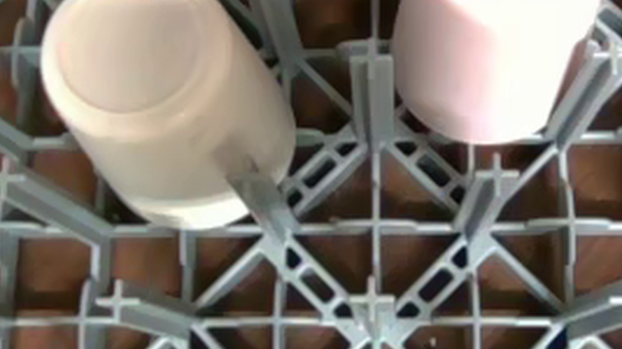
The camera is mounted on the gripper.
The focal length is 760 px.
which nearer the point at (x=199, y=264) vs the white cup near (x=173, y=84): The white cup near (x=173, y=84).
the grey rack near (x=371, y=322) z distance from camera: 27.6 centimetres.
shallower of the point at (x=94, y=326) and the point at (x=131, y=171): The point at (x=131, y=171).
depth of the point at (x=618, y=261): 29.6 centimetres.
distance camera to the point at (x=215, y=250): 31.3 centimetres.
